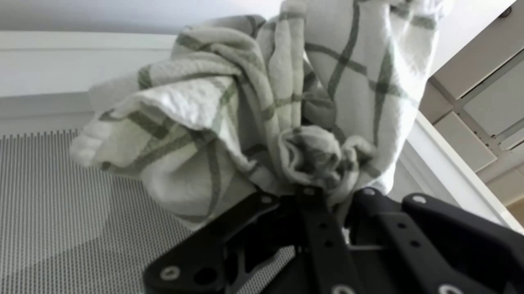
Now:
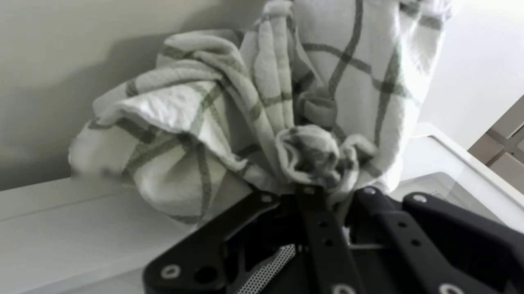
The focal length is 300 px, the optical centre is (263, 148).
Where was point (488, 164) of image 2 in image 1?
[436, 123]
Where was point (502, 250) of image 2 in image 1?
on the gripper
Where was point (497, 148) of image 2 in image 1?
[447, 108]
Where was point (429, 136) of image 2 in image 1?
hidden
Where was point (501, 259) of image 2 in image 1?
on the gripper
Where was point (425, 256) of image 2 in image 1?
on the gripper
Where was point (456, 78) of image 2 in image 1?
hidden
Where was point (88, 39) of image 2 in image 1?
out of view
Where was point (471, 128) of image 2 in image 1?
hidden
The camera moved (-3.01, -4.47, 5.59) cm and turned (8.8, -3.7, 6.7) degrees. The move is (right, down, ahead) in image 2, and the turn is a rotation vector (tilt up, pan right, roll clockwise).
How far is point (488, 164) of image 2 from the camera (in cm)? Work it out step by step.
In image 1: (436, 123)
Lens distortion: small
Corrected for the turn = (436, 123) rotated by (-8.8, 3.7, -6.7) degrees = (460, 147)
Shift in x = 460 − 488 = -28 px
Pixels from centre = 460 − 263 = 197 px
Depth = (focal length × move right − pixels from centre × move ahead) ÷ shift = (300 × (-3.01) − 197 × 5.59) ÷ (-28) = (-903 − 1101.23) ÷ (-28) = -2004.23 ÷ (-28) = 71.6 cm
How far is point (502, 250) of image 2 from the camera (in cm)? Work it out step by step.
In image 1: it moves with the camera, so can't triangulate
Estimated depth ≈ 9.3 cm
